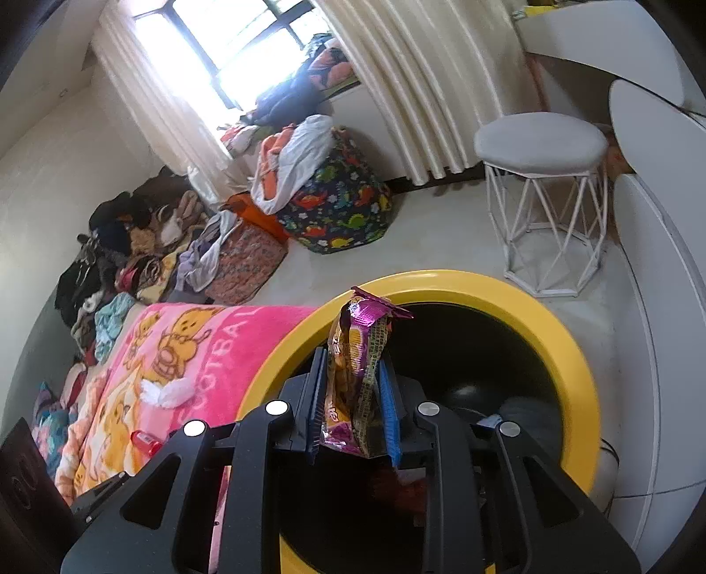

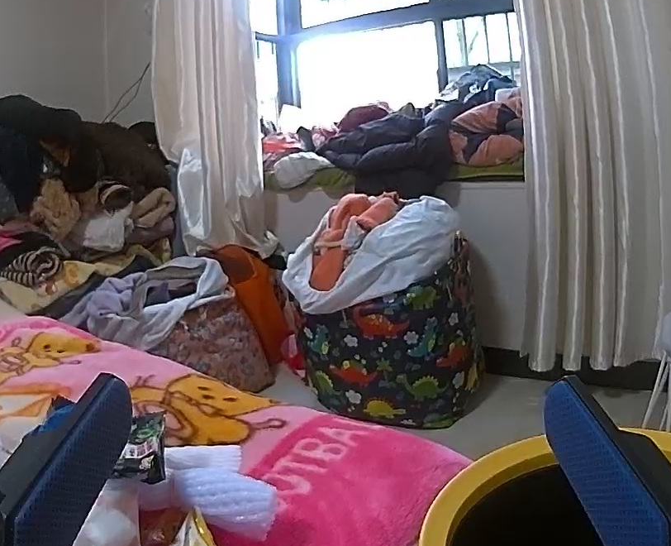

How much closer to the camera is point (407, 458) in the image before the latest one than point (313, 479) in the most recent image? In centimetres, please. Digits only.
33.9
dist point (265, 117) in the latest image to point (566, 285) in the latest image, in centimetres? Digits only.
162.9
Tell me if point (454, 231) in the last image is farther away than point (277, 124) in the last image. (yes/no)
No
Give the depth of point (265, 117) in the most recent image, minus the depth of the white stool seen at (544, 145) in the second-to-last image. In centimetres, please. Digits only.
194.2
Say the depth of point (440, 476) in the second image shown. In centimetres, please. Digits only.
40.6
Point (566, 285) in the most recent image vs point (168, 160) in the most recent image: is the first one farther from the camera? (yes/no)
No
